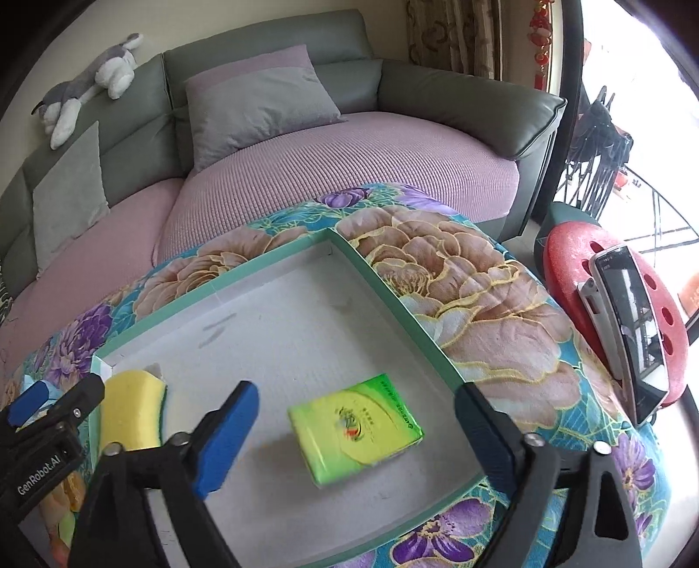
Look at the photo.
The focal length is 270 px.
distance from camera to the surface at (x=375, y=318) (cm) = 20.7
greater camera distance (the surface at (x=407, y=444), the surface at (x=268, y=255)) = surface at (x=268, y=255)
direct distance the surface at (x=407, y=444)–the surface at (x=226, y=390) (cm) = 13.8
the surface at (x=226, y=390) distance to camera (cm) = 18.2
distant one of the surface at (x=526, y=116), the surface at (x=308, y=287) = surface at (x=526, y=116)
